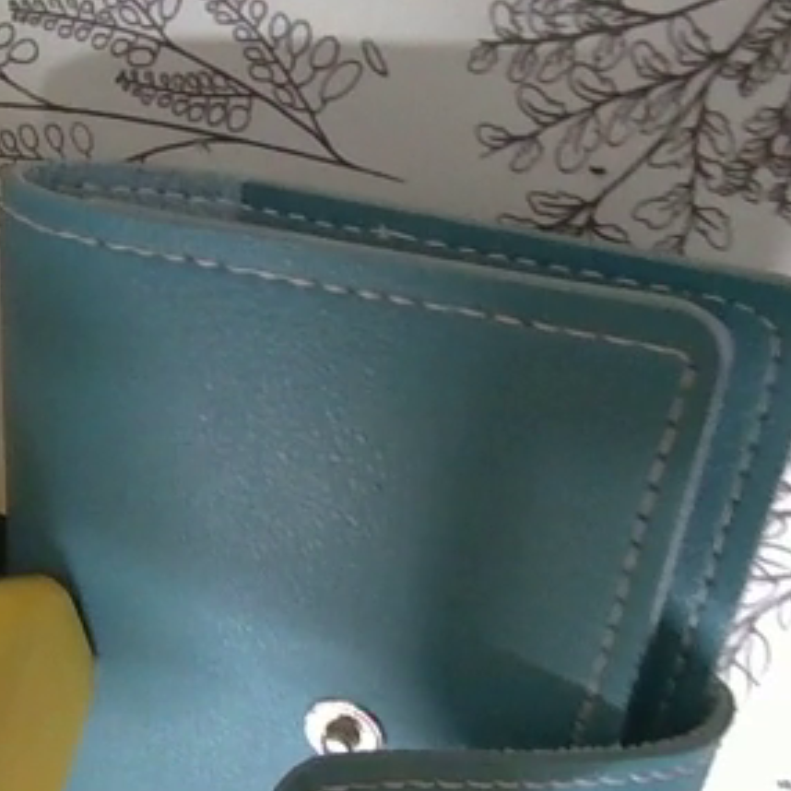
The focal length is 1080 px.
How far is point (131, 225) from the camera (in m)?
0.088
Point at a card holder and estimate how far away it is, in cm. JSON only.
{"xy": [410, 477], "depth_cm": 9.0}
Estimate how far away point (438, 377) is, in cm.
8.5
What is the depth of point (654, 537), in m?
0.086
